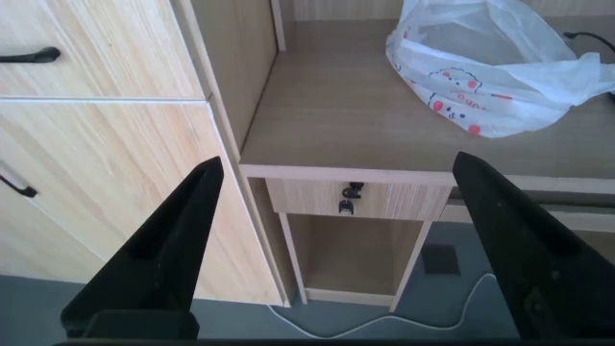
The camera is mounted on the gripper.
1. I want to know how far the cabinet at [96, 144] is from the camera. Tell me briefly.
The distance from the camera to the cabinet at [96, 144] is 44.2 cm.
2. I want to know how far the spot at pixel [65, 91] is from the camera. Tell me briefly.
The distance from the camera to the spot at pixel [65, 91] is 37.5 cm.
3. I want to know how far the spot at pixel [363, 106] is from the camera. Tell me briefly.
The distance from the camera to the spot at pixel [363, 106] is 51.8 cm.
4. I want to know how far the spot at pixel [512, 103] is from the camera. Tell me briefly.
The distance from the camera to the spot at pixel [512, 103] is 42.1 cm.
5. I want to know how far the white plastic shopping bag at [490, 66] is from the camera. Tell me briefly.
The distance from the camera to the white plastic shopping bag at [490, 66] is 41.5 cm.
